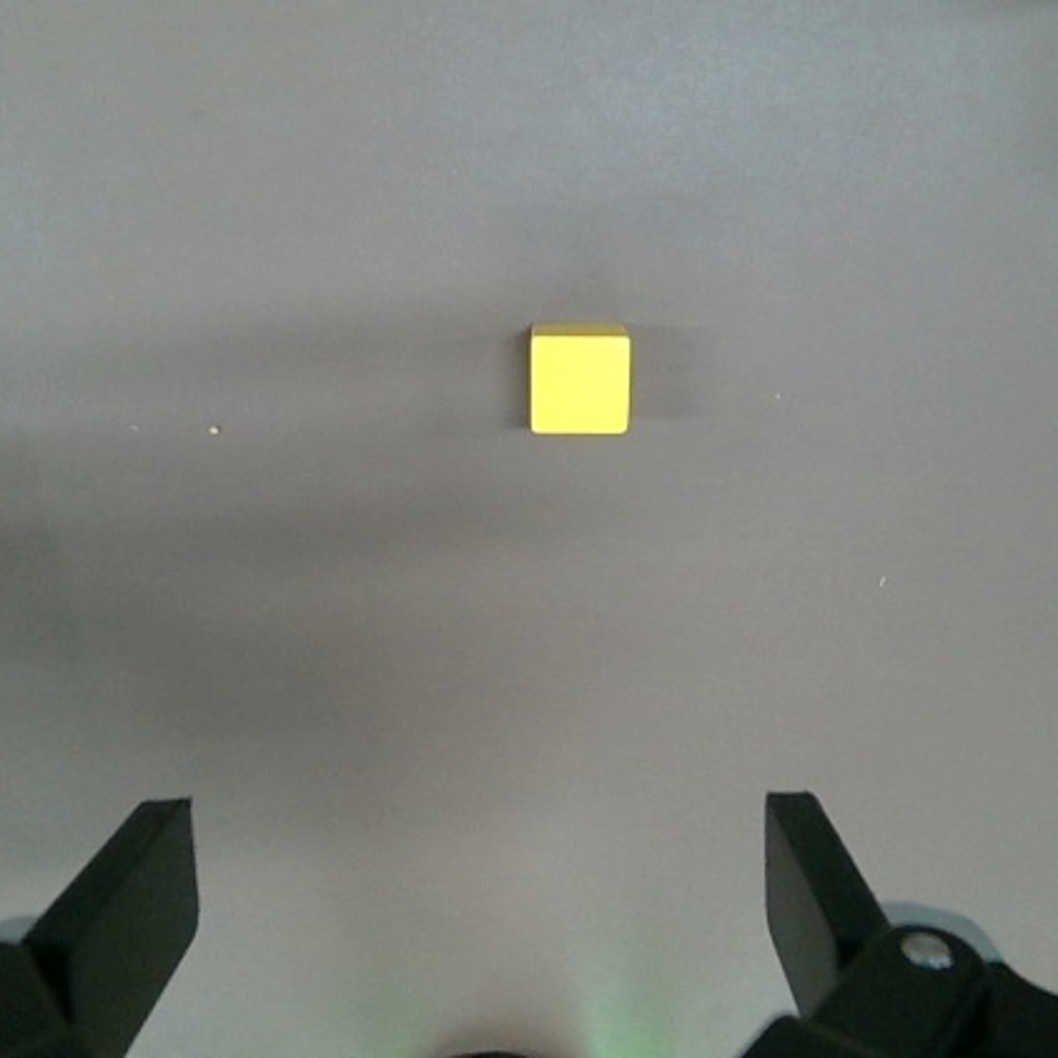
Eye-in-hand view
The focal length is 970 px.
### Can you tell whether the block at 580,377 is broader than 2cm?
yes

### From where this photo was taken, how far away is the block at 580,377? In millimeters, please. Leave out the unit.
488

